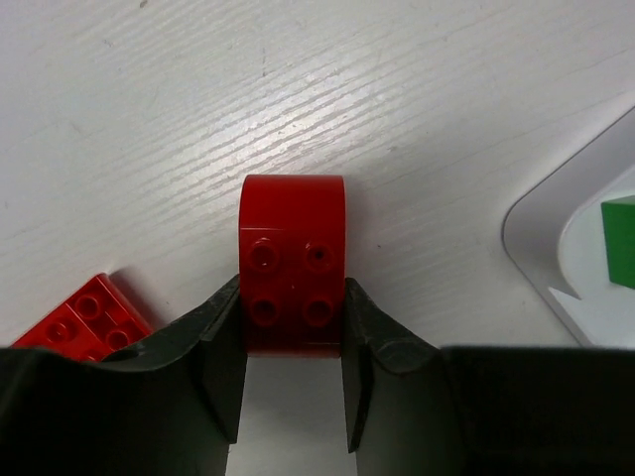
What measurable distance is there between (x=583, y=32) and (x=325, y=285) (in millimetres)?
129

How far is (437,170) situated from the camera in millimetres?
146

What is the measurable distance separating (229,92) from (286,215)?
5.8 centimetres

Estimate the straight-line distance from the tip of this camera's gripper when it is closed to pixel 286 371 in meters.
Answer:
0.039

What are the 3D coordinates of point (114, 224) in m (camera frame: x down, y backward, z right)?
(-0.007, -0.152, -0.077)

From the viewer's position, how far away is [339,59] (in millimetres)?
141

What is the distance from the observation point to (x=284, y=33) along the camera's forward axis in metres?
0.139

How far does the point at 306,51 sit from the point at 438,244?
0.087 m

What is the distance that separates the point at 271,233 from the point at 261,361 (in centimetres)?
6.8

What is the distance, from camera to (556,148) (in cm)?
14.4

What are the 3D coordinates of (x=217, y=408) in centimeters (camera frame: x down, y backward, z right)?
(3.9, -9.0, -2.2)

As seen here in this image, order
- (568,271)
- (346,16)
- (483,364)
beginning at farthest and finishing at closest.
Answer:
(346,16), (568,271), (483,364)

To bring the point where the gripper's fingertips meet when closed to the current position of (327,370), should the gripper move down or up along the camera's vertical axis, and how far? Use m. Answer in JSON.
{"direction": "down", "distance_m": 0.036}

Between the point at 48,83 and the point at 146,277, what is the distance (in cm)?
8.1

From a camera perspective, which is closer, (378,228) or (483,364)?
(483,364)

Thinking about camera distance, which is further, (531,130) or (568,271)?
(531,130)

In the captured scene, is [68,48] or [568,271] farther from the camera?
[68,48]

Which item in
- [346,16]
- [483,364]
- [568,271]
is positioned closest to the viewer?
[483,364]

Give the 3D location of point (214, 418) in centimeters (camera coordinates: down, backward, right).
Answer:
(4.1, -9.0, -2.2)

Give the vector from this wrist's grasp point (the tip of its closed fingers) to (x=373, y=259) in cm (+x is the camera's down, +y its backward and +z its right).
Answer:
(-1.0, -0.3, 3.0)

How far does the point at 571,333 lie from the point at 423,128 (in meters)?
0.102

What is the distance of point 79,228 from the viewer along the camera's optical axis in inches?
6.02

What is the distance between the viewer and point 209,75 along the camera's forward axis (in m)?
0.142

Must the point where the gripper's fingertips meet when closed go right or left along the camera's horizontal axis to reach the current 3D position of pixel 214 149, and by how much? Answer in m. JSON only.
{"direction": "left", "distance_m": 0.031}

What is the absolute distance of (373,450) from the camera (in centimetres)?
7.1

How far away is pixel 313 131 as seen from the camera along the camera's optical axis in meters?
0.145

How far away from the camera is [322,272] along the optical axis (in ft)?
0.388
